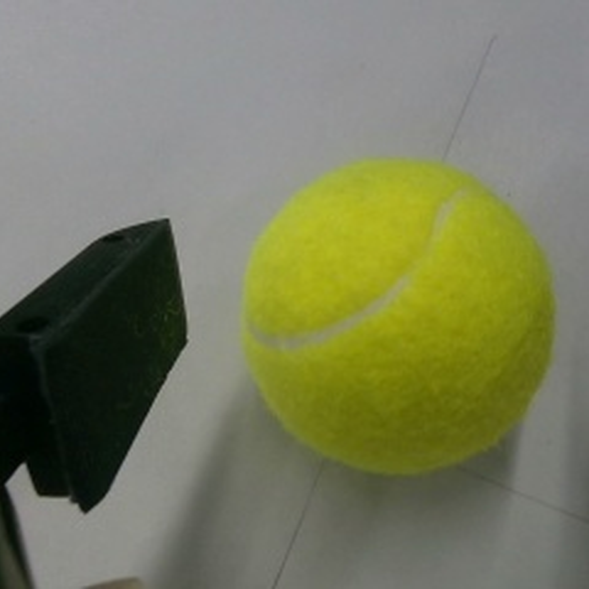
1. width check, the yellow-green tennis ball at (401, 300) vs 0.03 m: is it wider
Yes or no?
yes
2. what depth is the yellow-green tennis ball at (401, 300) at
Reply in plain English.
The camera is separated from the yellow-green tennis ball at (401, 300) by 87 mm.
